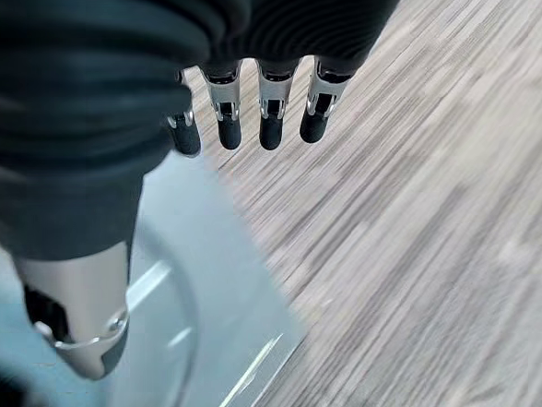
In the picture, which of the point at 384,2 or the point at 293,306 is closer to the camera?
the point at 384,2

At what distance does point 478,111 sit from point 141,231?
2.291 feet

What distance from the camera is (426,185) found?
21.97 inches

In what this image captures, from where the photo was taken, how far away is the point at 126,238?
0.061 metres

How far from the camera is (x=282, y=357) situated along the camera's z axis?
0.422 meters

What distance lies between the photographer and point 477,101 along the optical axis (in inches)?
25.20

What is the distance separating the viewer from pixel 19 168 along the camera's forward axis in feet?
0.145

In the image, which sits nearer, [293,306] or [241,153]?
[293,306]

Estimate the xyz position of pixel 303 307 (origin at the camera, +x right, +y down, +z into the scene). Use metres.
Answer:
(0.054, 0.173, 0.481)

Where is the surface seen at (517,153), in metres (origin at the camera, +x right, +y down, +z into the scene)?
(0.431, -0.087, 0.547)

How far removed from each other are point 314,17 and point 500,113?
69.9 cm

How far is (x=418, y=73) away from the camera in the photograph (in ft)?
2.439

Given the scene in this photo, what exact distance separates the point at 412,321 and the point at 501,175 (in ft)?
1.001

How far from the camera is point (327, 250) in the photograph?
20.96 inches

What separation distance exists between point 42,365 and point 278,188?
51.6cm

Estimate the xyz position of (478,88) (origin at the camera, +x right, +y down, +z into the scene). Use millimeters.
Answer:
(440, -244, 662)

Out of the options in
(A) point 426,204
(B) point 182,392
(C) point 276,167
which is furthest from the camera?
(C) point 276,167

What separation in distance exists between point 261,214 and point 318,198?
0.124 meters

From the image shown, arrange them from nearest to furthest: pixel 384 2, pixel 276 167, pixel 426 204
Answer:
pixel 384 2, pixel 426 204, pixel 276 167

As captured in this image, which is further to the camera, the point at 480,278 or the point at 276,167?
the point at 276,167

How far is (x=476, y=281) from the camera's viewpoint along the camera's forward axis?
1.448ft

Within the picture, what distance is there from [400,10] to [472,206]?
0.710 metres

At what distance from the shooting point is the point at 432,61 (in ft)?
2.471
